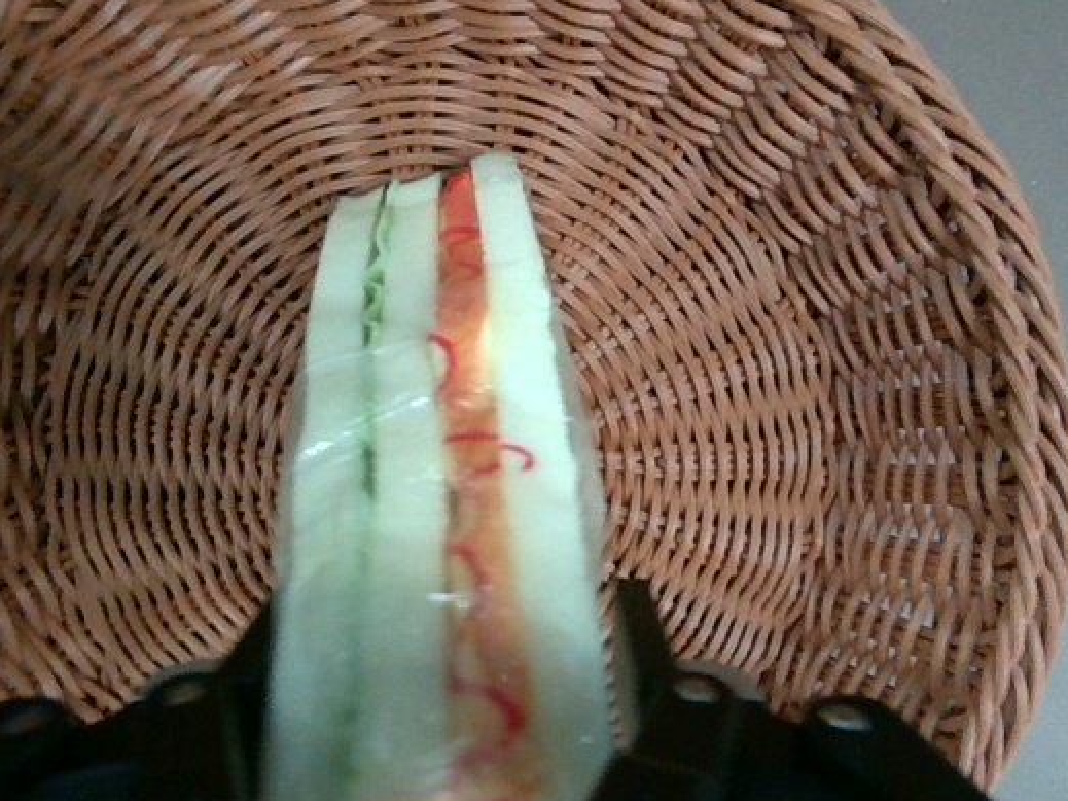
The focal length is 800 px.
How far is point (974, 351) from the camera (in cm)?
18.3
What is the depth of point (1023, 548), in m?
0.177
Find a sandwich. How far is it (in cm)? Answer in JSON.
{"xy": [439, 534], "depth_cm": 12.3}
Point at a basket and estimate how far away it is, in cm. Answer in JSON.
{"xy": [855, 326], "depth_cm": 21.0}
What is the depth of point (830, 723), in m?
0.105
